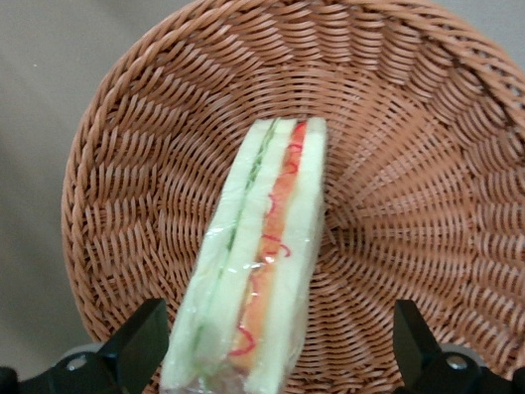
Up or down from the gripper's aim in the wrist cam: how far to the sandwich at (255, 266), in cm? Roughly is fine. Just the number. Count down as positive.
-1
Is the sandwich at (255, 266) sitting left or right of the fingertips?
left
What's the distance to the sandwich at (255, 266) from the camera position, in cm? Roughly is fine. Just the number.
18
